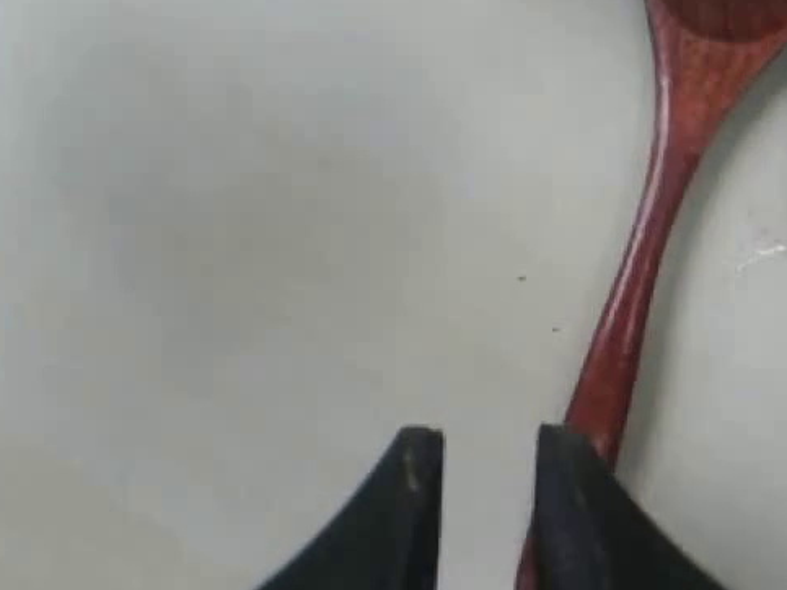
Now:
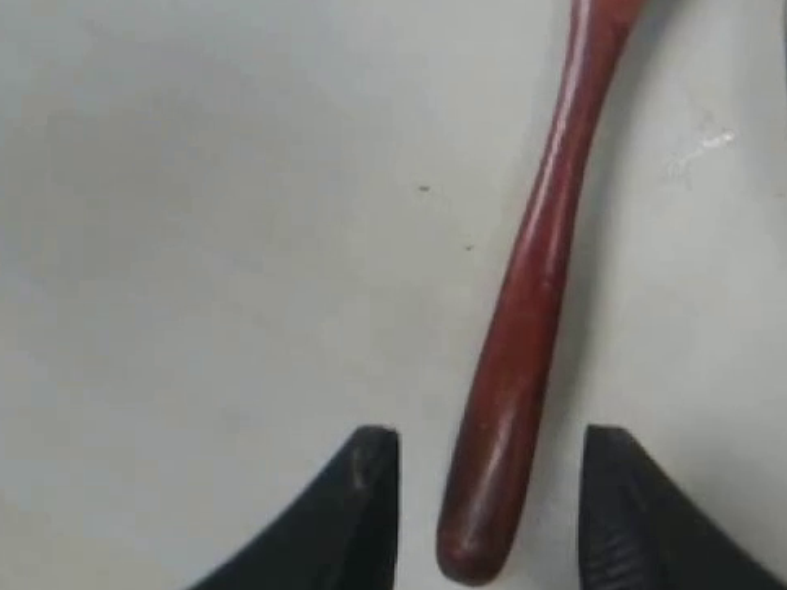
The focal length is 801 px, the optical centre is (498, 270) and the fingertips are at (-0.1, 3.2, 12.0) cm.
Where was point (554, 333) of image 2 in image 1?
[628, 405]
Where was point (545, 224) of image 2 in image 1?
[623, 313]
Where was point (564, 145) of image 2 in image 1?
[642, 249]
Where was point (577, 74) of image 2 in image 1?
[655, 192]
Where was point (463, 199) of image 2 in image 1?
[553, 290]
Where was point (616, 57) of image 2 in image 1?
[688, 181]
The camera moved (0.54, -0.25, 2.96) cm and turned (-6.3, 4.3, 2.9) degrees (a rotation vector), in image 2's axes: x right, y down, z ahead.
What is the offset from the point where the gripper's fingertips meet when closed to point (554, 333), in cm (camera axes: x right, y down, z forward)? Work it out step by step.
Match in image 1: (628, 405)
Lens distortion: small
With the camera's turn undone = (628, 405) rotated by (6.3, -4.3, -2.9) degrees = (570, 310)
Disparity in y = 310 − 333 = -23 px
Pixels from centre = 310 − 270 = 40 px
Depth = (focal length × move down − pixels from centre × move ahead) ÷ disparity = (801 × (-0.25) − 40 × 2.96) ÷ (-23) = (-200.25 − 118.4) ÷ (-23) = -318.65 ÷ (-23) = 13.9 cm
Right of the camera = (x − centre x) × depth ÷ focal length = (554 − 498) × 13.9 ÷ 801 = 1.0 cm
Down from the camera = (y − centre y) × depth ÷ focal length = (333 − 270) × 13.9 ÷ 801 = 1.1 cm
From the fingertips = (right, down, depth) − fingertips = (1.0, 1.1, 13.9) − (-0.1, 3.2, 12.0) = (1.1, -2.1, 1.9) cm
If I closed now, would that point be between the fingertips? no
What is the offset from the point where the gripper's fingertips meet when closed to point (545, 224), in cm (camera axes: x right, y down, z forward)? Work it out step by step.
Match in image 1: (623, 313)
Lens distortion: small
With the camera's turn undone = (623, 313) rotated by (6.3, -4.3, -2.9) degrees = (562, 220)
Disparity in x = 562 − 545 = 17 px
Pixels from centre = 562 − 498 = 64 px
Depth = (focal length × move right − pixels from centre × move ahead) ÷ disparity = (801 × 0.54 − 64 × 2.96) ÷ 17 = (432.54 − 189.44) ÷ 17 = 243.1 ÷ 17 = 14.3 cm
Right of the camera = (x − centre x) × depth ÷ focal length = (545 − 498) × 14.3 ÷ 801 = 0.8 cm
Down from the camera = (y − centre y) × depth ÷ focal length = (224 − 270) × 14.3 ÷ 801 = -0.8 cm
From the fingertips = (right, down, depth) − fingertips = (0.8, -0.8, 14.3) − (-0.1, 3.2, 12.0) = (0.9, -4.0, 2.3) cm
If I closed now, would that point be between the fingertips? no
